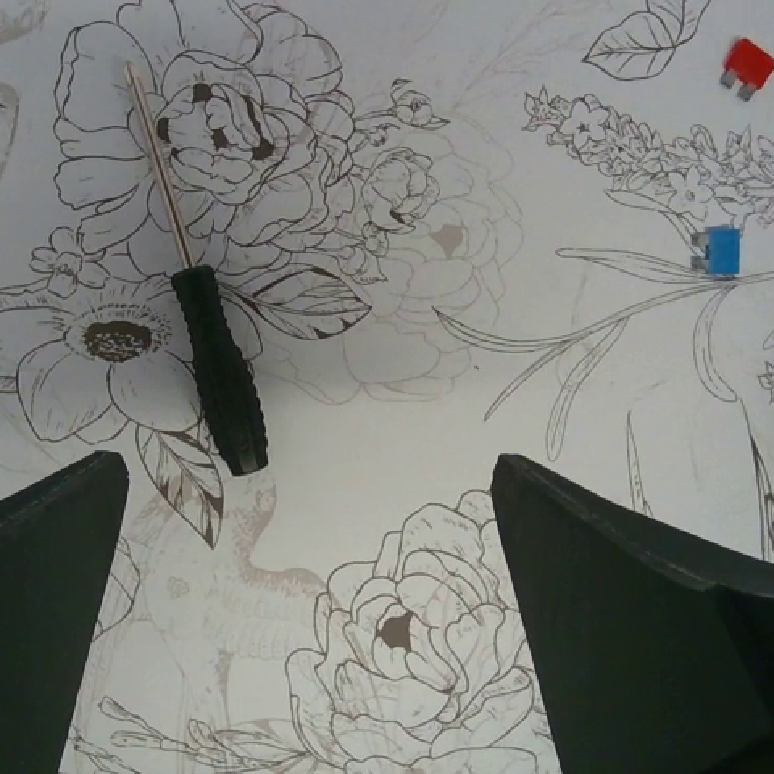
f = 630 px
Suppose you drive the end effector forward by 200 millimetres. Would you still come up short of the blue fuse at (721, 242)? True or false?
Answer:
False.
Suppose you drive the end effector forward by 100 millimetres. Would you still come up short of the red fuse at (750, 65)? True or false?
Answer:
True.
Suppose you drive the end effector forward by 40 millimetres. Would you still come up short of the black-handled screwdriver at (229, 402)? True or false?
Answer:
True.
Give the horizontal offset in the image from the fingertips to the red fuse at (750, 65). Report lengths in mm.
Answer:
185 millimetres right.
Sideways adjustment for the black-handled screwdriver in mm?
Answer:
23 millimetres left.
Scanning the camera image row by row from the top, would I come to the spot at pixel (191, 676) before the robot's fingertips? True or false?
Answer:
False.
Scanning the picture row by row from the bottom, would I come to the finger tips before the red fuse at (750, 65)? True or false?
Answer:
True.
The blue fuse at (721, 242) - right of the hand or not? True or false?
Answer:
True.
